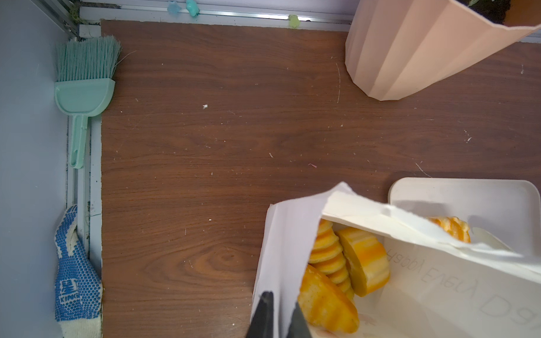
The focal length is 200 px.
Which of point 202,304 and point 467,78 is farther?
point 467,78

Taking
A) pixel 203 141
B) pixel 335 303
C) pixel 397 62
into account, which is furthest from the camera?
pixel 203 141

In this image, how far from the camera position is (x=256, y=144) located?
34.7 cm

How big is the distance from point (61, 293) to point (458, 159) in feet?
2.323

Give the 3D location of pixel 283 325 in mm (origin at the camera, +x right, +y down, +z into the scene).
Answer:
(5, 52, 68)

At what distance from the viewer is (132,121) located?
33.8 centimetres

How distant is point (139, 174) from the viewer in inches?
12.82

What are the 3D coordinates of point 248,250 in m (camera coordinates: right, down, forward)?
(-0.035, 0.125, 0.317)

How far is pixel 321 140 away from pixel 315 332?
0.265 metres

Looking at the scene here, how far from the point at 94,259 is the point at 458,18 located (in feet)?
1.775

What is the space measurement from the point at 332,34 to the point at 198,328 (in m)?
0.537

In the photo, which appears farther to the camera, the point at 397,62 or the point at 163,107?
the point at 163,107

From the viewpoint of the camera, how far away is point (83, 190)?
329 mm

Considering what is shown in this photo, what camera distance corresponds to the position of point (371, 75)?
321 millimetres

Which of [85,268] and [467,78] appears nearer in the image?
[85,268]

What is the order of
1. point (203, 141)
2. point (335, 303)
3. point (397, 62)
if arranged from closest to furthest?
point (335, 303)
point (397, 62)
point (203, 141)

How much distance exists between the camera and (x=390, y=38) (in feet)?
0.823

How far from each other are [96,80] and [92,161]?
0.123 meters

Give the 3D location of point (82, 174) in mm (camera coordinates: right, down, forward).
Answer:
(-308, 9, 332)

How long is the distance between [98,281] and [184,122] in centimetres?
26.1

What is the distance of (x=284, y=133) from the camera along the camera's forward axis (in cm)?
35.5

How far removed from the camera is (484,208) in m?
0.348

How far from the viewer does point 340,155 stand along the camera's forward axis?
1.167 feet
